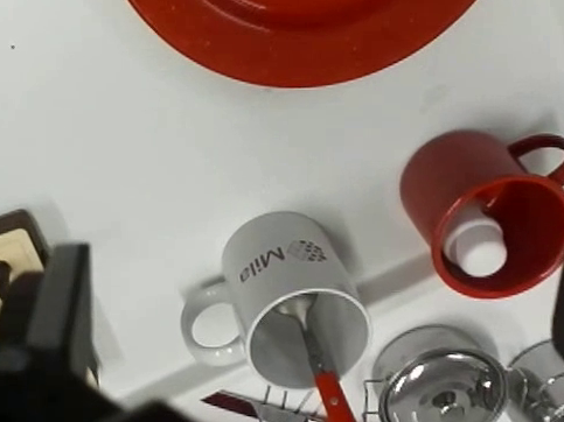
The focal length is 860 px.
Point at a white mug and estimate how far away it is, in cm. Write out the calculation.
Location: (279, 258)
Opposite edges: (194, 356), (345, 270)
Size in pixels = sqrt((345 - 194)**2 + (356 - 270)**2) = 174 px
Real size ~ 11.9 cm
Distance = focal length * real size / size in pixels = 860 * 11.9 / 174 = 58.8 cm
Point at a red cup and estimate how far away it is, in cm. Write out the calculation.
Location: (466, 167)
Opposite edges: (484, 298), (490, 136)
Size in pixels = sqrt((490 - 484)**2 + (298 - 136)**2) = 162 px
Real size ~ 10.8 cm
Distance = focal length * real size / size in pixels = 860 * 10.8 / 162 = 57.3 cm
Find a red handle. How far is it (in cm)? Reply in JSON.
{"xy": [544, 141], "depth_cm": 57.3}
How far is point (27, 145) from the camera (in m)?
0.58
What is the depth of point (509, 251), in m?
0.58
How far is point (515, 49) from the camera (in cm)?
57.5
